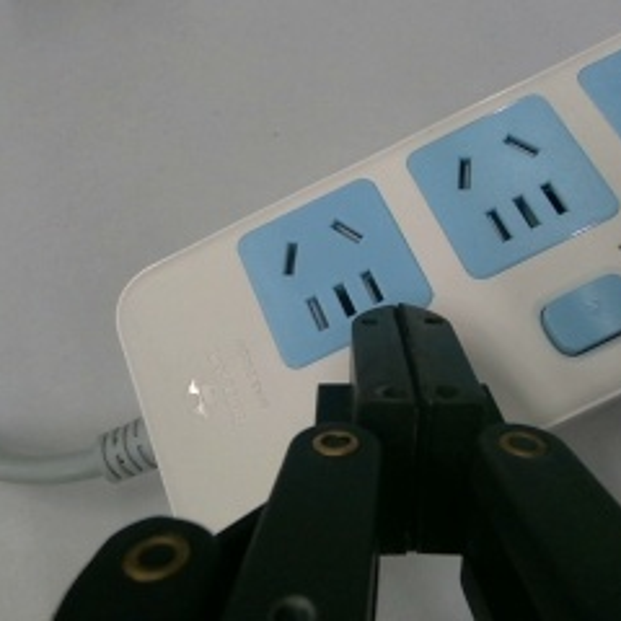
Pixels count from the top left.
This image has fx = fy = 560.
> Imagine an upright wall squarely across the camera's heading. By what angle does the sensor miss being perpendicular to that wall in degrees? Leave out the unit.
23
